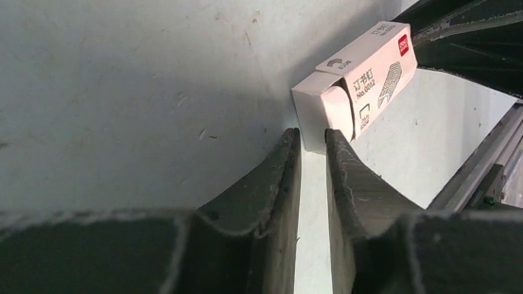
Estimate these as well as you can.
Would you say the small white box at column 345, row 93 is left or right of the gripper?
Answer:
Right
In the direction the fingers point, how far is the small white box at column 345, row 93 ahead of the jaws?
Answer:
0.014 meters
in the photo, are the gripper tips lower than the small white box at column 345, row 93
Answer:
Yes
